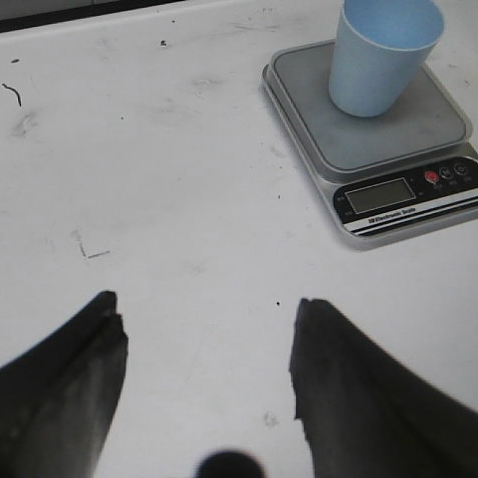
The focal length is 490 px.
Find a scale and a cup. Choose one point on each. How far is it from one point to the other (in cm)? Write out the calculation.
Scale: pixel (398, 174), depth ≈ 40.8 cm
Cup: pixel (407, 34), depth ≈ 39.2 cm
Difference across the image ≈ 11.0 cm
Depth difference = 40.8 - 39.2 = 1.6 cm
Distance = √(difference across the image² + depth difference²) = √(11.0² + 1.6²) = 11.1 cm
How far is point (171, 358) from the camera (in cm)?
34.2
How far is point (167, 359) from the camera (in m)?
0.341
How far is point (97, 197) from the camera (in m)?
0.407
